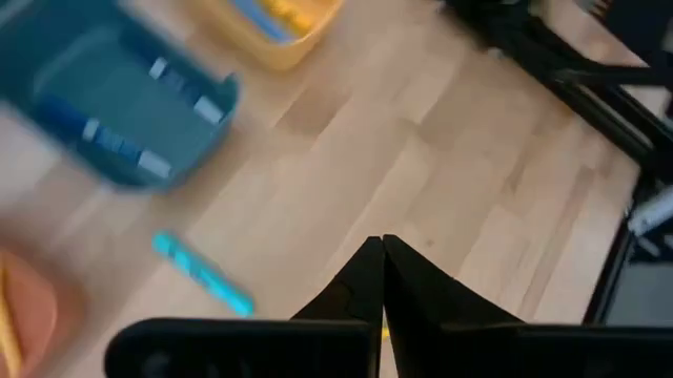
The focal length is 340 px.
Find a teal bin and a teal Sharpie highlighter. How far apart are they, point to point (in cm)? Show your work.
Teal bin: at (110, 90), depth ≈ 34.8 cm
Teal Sharpie highlighter: at (190, 263), depth ≈ 32.9 cm
Gap across the image ≈ 19.6 cm
Depth gap = 34.8 - 32.9 = 1.9 cm
Total distance = √(gap across the image² + depth gap²) = √(19.6² + 1.9²) = 19.7 cm
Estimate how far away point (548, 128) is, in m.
0.496
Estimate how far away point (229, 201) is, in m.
0.360
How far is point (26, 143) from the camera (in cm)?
32.3
